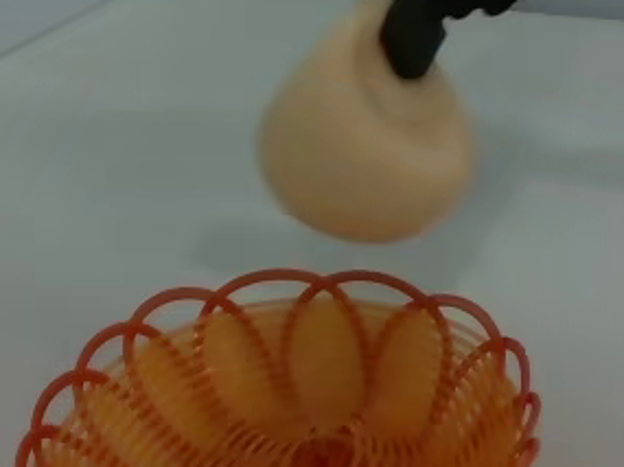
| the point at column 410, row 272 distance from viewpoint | 0.568 m |
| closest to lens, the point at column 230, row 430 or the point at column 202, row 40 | the point at column 230, row 430 |
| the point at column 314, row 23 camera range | 0.910 m |
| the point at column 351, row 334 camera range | 0.442 m |
